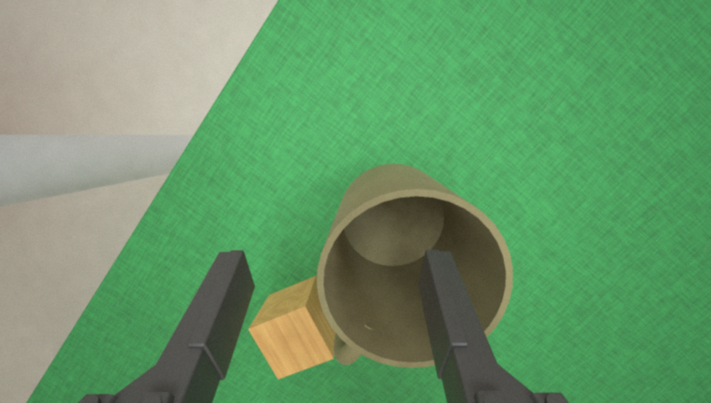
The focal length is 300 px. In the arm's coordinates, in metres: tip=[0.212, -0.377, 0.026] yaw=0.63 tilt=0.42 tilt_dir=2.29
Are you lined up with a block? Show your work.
Block: pixel (293, 329)
Where the gripper would land: (350, 203)
Gap right in the picture ≈ -0.040 m
Gap up in the picture ≈ -0.084 m
Picture right, in the arm's axes = (cos(yaw), sin(yaw)) = (cos(0.63), sin(0.63)) = (0.808, 0.589)
Picture up, in the arm's axes = (-sin(yaw), cos(yaw)) = (-0.589, 0.808)
Move = gap right · picture right + gap up · picture up = -0.040 · (0.808, 0.589) + (-0.084) · (-0.589, 0.808) = (0.017, -0.091) m
New position = tip + move = (0.212, -0.377) + (0.017, -0.091) = (0.229, -0.468) m
Length of the move = √(0.017² + (-0.091)²) = 0.093 m
Lined up (within 0.02 m)? 0.093 ≥ 0.02, so no
